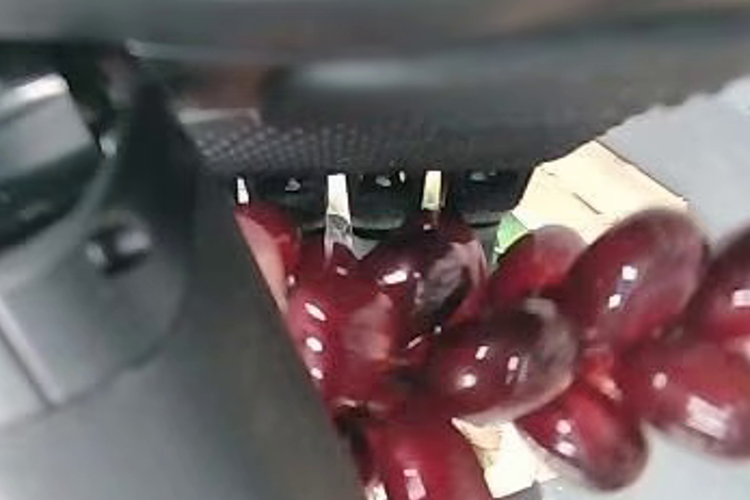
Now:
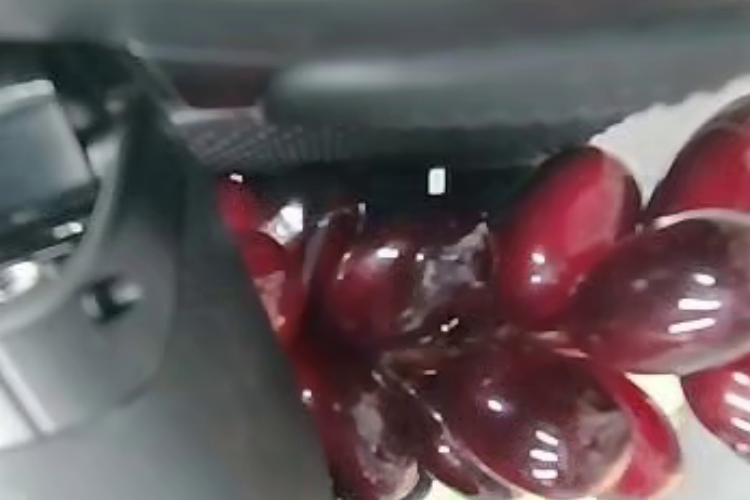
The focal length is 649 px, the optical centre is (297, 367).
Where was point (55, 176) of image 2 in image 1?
moved
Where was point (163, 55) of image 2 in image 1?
on the gripper
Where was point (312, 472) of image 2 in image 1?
on the gripper
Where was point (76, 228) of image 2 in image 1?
moved
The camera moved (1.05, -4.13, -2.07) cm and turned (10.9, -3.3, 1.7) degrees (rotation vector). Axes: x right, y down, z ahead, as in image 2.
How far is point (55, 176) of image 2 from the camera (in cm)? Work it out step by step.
Same point in image 1: it moved, so can't triangulate
Depth by eye ≈ 5.4 cm
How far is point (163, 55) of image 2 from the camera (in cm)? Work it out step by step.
Same point in image 1: it moves with the camera, so can't triangulate
Depth by eye ≈ 5.2 cm
